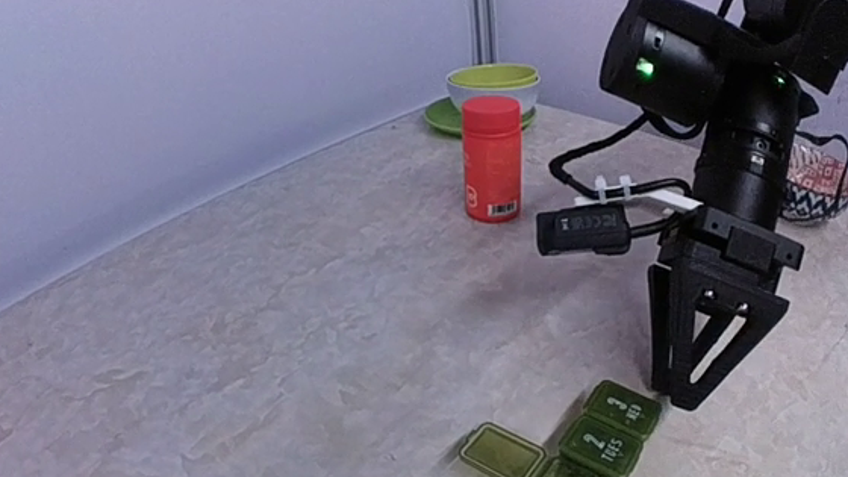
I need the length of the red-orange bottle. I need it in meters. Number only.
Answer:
0.112
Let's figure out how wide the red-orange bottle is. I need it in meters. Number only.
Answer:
0.050
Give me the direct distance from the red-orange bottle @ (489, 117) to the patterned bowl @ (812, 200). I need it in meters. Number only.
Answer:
0.316
